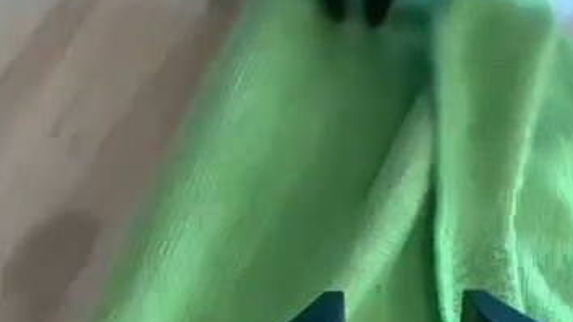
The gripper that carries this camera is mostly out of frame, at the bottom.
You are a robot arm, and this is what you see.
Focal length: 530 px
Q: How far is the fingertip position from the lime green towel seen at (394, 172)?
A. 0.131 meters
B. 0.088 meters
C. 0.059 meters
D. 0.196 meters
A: B
